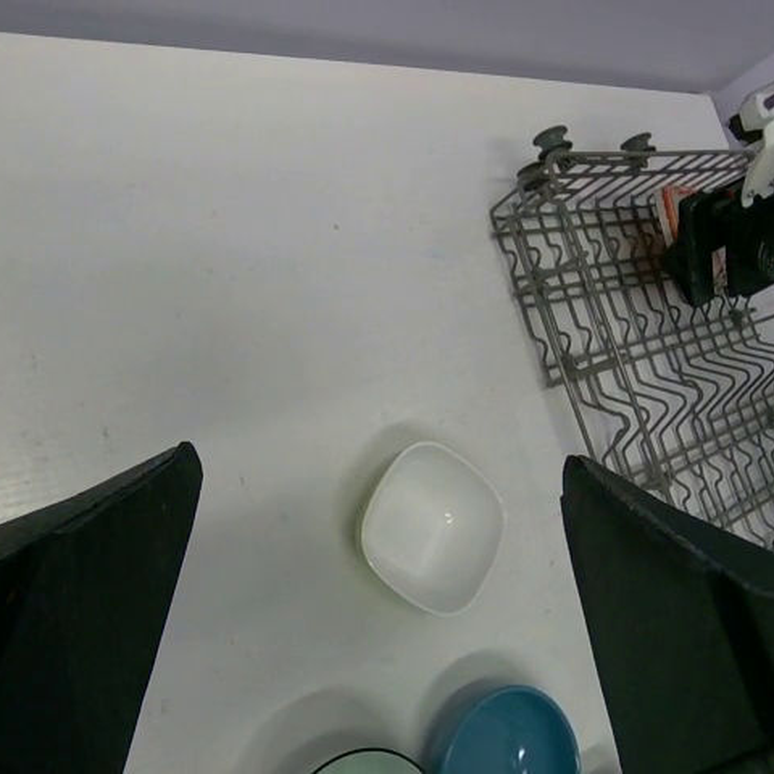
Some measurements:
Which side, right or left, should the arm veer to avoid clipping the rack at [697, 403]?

left

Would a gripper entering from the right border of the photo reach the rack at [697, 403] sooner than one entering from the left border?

yes

